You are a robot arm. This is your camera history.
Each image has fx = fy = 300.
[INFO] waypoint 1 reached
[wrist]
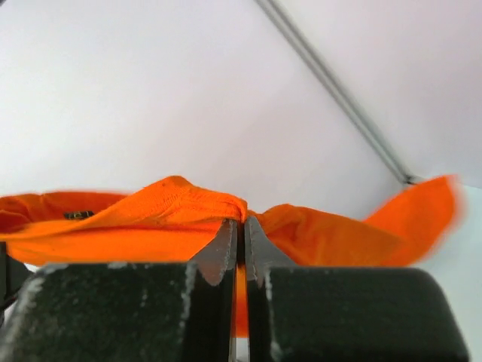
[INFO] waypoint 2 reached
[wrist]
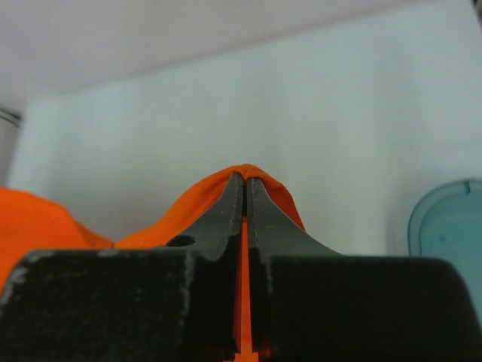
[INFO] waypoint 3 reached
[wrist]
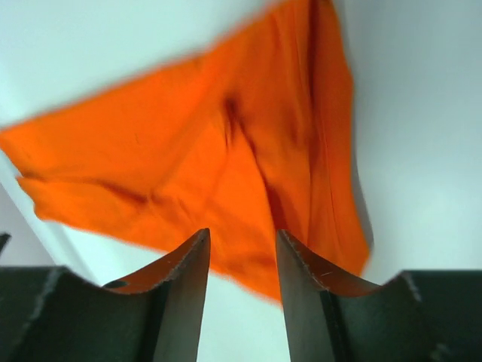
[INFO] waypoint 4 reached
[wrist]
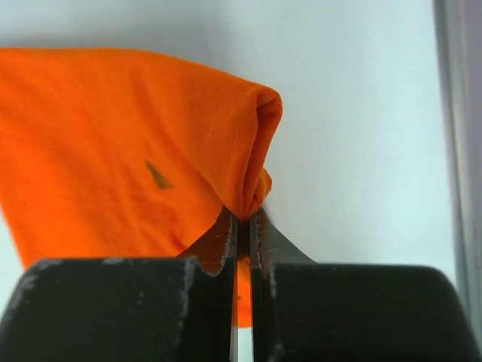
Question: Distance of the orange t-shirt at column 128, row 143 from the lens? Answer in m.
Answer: 0.224 meters

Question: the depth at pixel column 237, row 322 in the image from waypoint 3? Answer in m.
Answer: 0.429 meters

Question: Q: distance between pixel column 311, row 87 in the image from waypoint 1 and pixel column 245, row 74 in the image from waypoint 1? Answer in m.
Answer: 0.178 meters

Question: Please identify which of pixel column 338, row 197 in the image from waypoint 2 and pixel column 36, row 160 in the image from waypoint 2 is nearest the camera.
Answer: pixel column 338, row 197 in the image from waypoint 2

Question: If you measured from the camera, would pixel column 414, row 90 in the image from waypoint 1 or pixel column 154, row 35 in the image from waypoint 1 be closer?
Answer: pixel column 414, row 90 in the image from waypoint 1

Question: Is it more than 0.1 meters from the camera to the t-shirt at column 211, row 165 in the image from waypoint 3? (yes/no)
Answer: yes

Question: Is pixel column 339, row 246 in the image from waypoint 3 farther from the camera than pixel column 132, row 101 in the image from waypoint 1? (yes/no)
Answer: no

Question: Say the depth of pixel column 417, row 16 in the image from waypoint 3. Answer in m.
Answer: 0.150 meters

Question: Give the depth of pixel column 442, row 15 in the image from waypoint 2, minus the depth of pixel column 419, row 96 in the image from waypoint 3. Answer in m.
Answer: 0.349 meters

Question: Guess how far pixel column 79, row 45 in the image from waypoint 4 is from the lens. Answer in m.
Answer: 0.228 meters

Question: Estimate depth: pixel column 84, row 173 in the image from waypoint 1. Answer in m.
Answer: 0.619 meters

